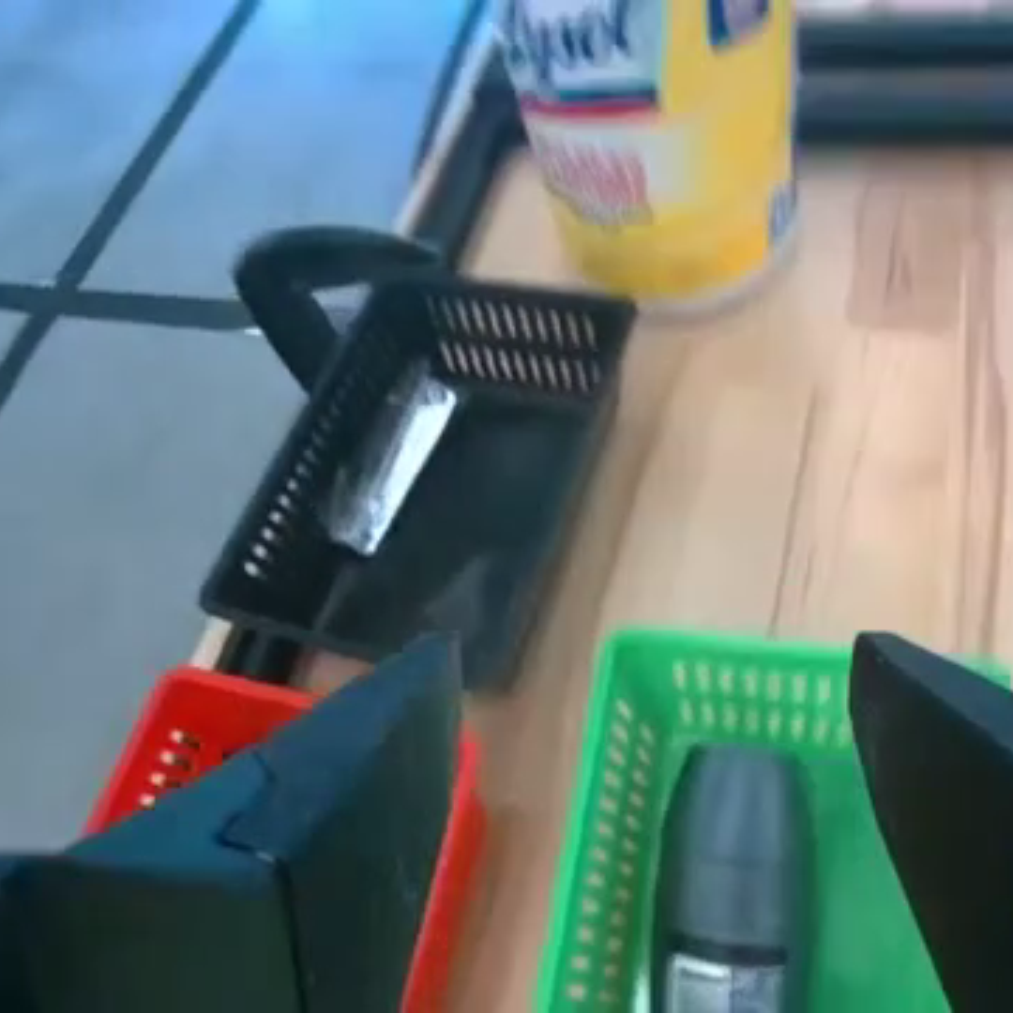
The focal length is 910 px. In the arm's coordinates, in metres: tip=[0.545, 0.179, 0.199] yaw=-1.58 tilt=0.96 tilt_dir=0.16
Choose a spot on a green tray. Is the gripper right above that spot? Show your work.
Green tray: pixel (640, 789)
Where the gripper would land: (767, 915)
Error right in the picture ≈ -0.037 m
Error up in the picture ≈ 0.043 m
Picture right, in the arm's axes = (cos(yaw), sin(yaw)) = (cos(-1.58), sin(-1.58)) = (-0.009, -1.000)
Picture up, in the arm's axes = (-sin(yaw), cos(yaw)) = (1.000, -0.009)
Move = error right × picture right + error up × picture up = -0.037 × (-0.009, -1.000) + 0.043 × (1.000, -0.009) = (0.043, 0.037) m
Goal = tip + move = (0.545, 0.179) + (0.043, 0.037) = (0.588, 0.216) m
Distance to move = √(0.043² + 0.037²) = 0.057 m
Lined up (within 0.02 m)? 0.057 ≥ 0.02, so no
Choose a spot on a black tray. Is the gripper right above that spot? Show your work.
Black tray: pixel (431, 482)
Where the gripper would land: (767, 915)
Error right in the picture ≈ -0.121 m
Error up in the picture ≈ 0.175 m
Picture right, in the arm's axes = (cos(yaw), sin(yaw)) = (cos(-1.58), sin(-1.58)) = (-0.009, -1.000)
Picture up, in the arm's axes = (-sin(yaw), cos(yaw)) = (1.000, -0.009)
Move = error right × picture right + error up × picture up = -0.121 × (-0.009, -1.000) + 0.175 × (1.000, -0.009) = (0.176, 0.119) m
Goal = tip + move = (0.545, 0.179) + (0.176, 0.119) = (0.721, 0.298) m
Distance to move = √(0.176² + 0.119²) = 0.212 m
Lined up (within 0.02 m)? 0.212 ≥ 0.02, so no
